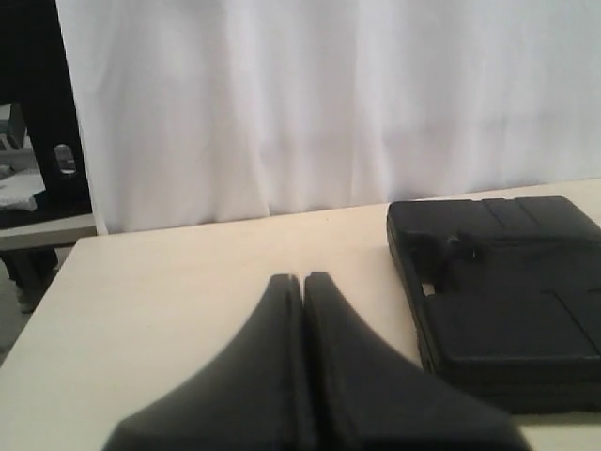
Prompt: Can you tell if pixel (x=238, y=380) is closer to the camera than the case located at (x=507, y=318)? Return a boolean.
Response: true

